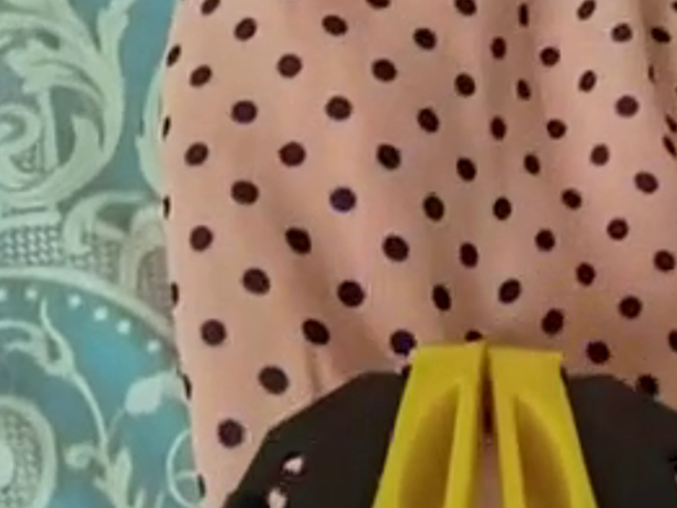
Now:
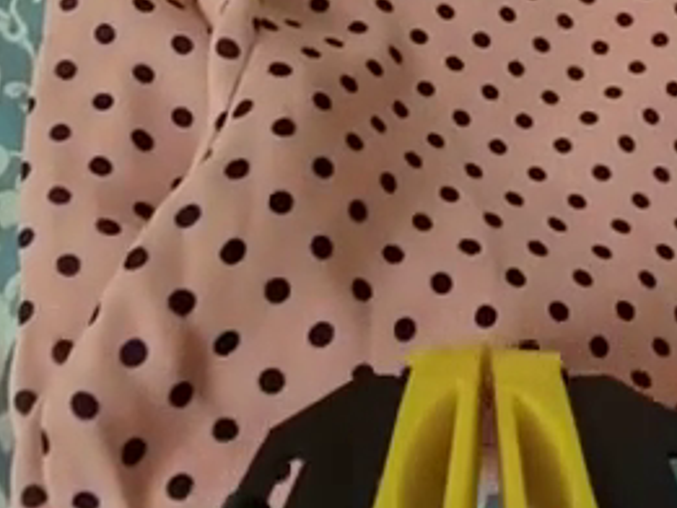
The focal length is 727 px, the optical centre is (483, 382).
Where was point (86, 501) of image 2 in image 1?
out of view
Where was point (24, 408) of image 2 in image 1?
out of view
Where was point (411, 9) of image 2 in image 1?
[577, 256]
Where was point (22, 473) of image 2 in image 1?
out of view
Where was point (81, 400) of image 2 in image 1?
out of view
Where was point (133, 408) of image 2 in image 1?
out of view
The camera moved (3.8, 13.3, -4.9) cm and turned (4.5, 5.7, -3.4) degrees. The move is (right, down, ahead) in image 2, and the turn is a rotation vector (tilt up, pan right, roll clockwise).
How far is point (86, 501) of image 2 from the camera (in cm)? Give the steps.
Match in image 1: out of view, so can't triangulate
Depth ~ 17.6 cm
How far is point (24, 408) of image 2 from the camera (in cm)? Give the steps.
Match in image 1: out of view, so can't triangulate
Depth ~ 18.3 cm
